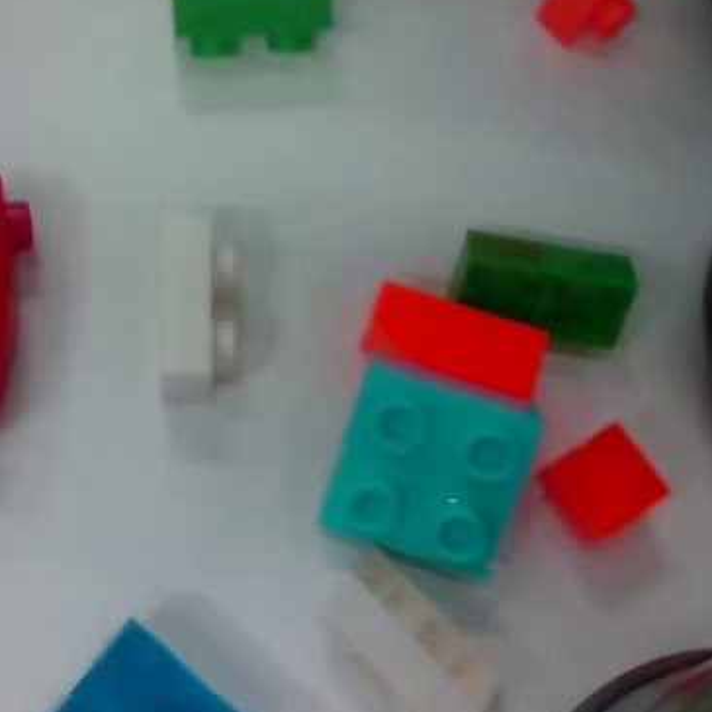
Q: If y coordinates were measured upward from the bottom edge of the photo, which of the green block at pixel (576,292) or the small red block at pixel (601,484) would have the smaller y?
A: The small red block
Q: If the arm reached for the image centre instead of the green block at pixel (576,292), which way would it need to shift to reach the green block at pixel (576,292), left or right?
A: Right
